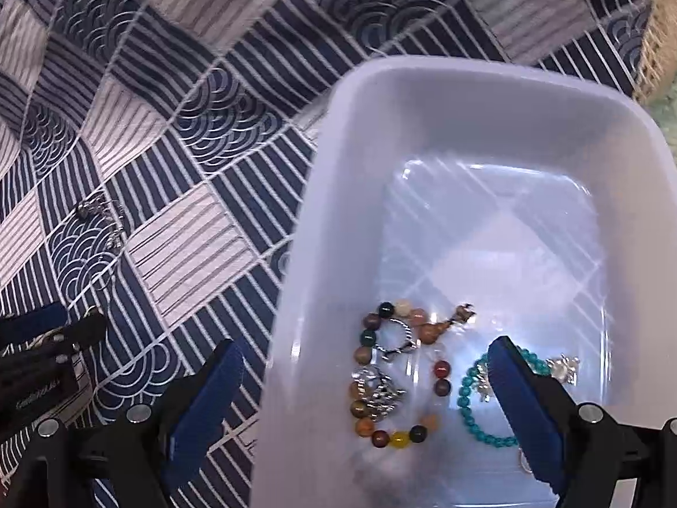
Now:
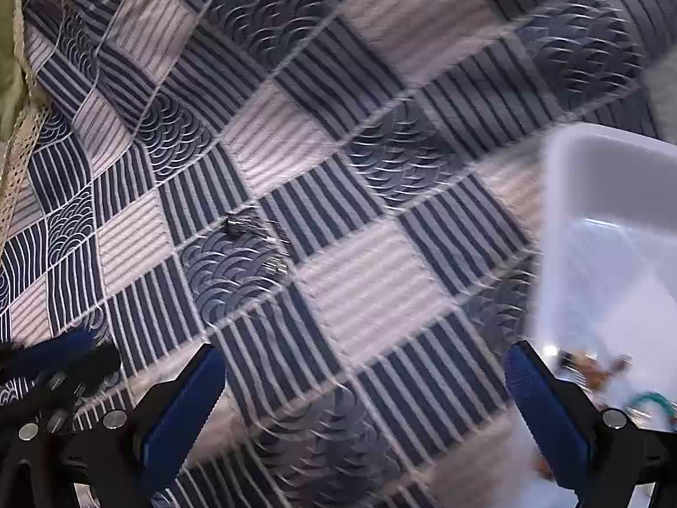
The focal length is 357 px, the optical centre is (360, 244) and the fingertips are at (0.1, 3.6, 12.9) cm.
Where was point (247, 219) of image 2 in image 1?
[94, 202]
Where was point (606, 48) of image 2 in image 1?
out of view
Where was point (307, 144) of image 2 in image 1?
[145, 126]
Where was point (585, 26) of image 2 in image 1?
out of view
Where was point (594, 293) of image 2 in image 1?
[428, 238]
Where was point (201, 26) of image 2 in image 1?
[51, 36]
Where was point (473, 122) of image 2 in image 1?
[281, 77]
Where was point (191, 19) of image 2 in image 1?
[44, 32]
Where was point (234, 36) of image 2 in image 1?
[75, 40]
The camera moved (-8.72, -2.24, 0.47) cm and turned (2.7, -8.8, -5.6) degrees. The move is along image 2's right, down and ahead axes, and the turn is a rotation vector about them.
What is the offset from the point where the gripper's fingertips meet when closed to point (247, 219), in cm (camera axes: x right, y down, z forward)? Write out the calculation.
In image 1: (94, 202)
Lens distortion: too large to triangulate
Depth ≈ 25.2 cm
Right of the camera ≈ -8.3 cm
Down from the camera ≈ -1.8 cm
Offset = (right, down, depth) − fingertips = (-8.3, -1.8, 25.2) − (0.1, 3.6, 12.9) = (-8.4, -5.4, 12.3) cm
Is that point where the fingertips would close? no
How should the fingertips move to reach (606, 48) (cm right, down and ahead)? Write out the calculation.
In image 1: out of view, so can't triangulate
Depth ≈ 15.4 cm
Right of the camera ≈ 15.0 cm
Down from the camera ≈ -11.9 cm
Offset = (right, down, depth) − fingertips = (15.0, -11.9, 15.4) − (0.1, 3.6, 12.9) = (14.9, -15.5, 2.5) cm
Is that point where the fingertips would close? no
